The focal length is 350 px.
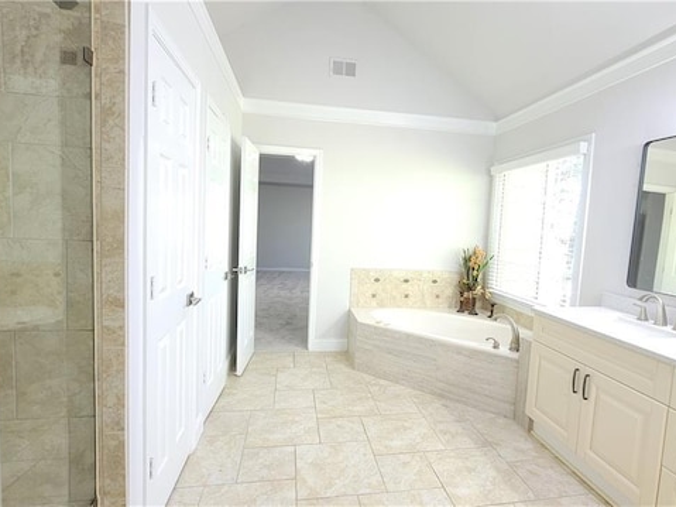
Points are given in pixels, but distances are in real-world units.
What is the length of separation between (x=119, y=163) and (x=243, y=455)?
1.69 m

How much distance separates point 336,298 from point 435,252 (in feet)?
3.88

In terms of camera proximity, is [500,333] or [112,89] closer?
[112,89]

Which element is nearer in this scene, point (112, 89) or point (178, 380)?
point (112, 89)

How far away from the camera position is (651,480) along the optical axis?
56.0 inches

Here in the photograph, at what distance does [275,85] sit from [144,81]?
92.8 inches

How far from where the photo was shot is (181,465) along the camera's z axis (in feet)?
6.22

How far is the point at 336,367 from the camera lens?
3.29 m

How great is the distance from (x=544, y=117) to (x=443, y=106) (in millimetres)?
1013

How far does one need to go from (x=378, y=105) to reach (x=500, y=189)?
155 centimetres

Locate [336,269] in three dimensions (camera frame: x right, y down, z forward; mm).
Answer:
(0, 161, 3686)

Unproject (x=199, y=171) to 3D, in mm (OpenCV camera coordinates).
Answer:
(-787, -472, 2061)

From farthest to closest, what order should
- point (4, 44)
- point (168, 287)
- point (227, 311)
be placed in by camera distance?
1. point (227, 311)
2. point (168, 287)
3. point (4, 44)

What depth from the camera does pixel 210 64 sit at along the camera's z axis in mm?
2278

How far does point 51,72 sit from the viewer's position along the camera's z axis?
4.21 ft

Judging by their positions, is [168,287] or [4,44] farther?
[168,287]

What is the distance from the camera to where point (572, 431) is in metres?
1.87

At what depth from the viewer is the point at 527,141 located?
3205 mm

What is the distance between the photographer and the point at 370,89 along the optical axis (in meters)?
3.55

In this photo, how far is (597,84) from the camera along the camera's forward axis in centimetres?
241

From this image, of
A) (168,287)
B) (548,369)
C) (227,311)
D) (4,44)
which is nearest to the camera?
(4,44)

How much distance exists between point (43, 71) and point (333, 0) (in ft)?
9.59

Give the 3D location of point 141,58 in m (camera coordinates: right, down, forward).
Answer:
(-0.70, -0.70, 1.30)
